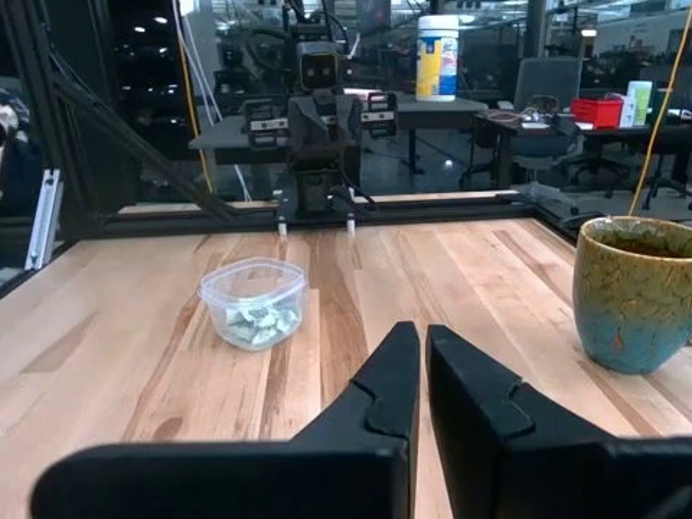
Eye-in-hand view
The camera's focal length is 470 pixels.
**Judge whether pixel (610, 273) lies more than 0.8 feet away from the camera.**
yes

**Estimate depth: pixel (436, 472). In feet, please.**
1.0 feet

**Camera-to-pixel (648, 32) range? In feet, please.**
10.7 feet

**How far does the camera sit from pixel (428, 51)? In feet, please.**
4.0 feet

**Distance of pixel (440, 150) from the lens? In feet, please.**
12.3 feet

